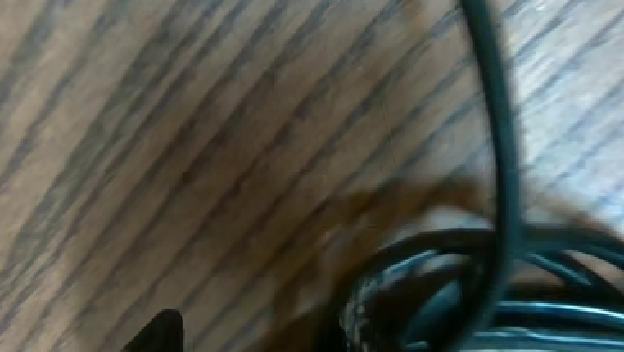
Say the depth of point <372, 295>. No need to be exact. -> 0.11 m
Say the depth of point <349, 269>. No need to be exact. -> 0.11 m
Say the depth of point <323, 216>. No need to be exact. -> 0.11 m
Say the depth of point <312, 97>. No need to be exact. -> 0.10 m
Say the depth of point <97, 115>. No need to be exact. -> 0.10 m
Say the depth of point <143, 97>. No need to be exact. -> 0.10 m
